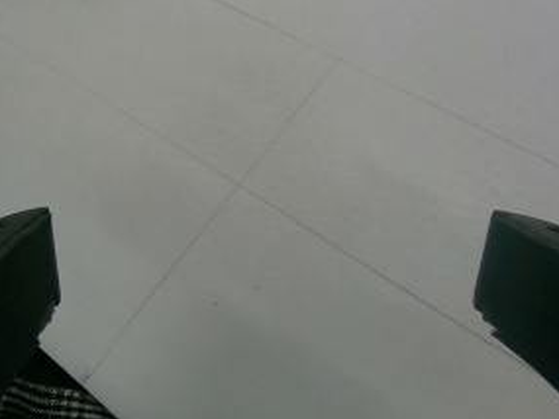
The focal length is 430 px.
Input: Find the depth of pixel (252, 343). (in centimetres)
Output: about 17.7 centimetres
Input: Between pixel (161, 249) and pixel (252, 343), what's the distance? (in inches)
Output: about 2.3 inches
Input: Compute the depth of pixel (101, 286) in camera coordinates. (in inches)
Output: about 7.1 inches
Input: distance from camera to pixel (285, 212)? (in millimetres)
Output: about 200 millimetres
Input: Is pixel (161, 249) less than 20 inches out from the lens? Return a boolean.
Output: true
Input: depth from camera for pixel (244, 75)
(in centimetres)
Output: about 23.0 centimetres
